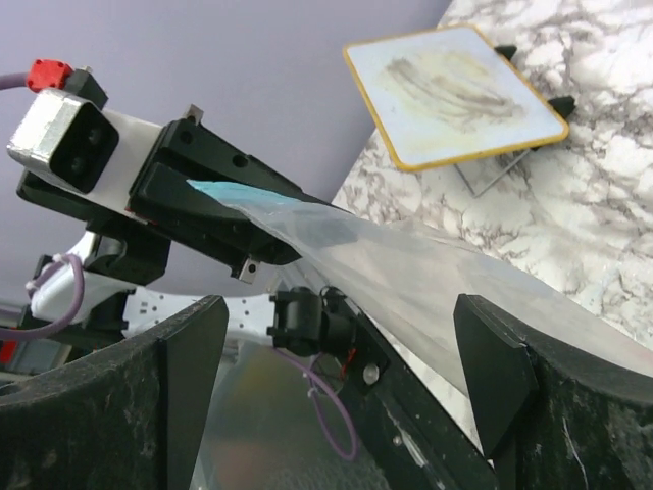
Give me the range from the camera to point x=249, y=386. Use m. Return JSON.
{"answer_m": 0.891}
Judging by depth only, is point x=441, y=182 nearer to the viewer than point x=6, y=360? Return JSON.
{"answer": true}
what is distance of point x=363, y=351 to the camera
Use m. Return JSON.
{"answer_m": 0.667}
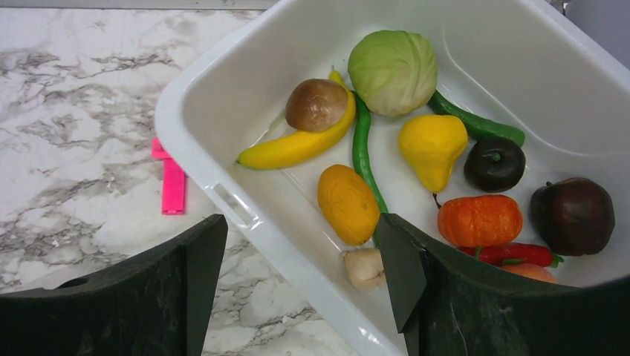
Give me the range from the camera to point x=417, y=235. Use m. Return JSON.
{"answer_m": 0.112}
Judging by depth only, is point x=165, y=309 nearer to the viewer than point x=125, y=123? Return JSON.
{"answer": true}
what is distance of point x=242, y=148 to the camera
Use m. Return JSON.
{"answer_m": 0.377}
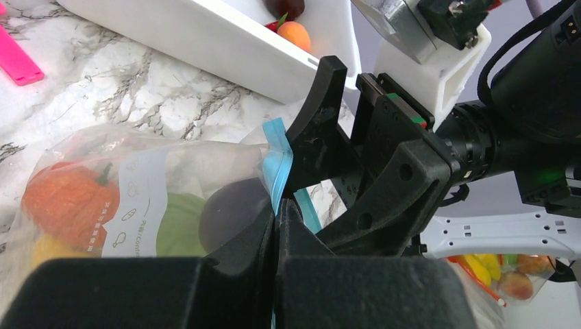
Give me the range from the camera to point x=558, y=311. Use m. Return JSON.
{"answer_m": 0.741}
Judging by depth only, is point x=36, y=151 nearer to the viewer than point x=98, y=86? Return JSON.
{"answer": true}
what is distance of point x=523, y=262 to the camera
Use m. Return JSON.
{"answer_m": 0.740}
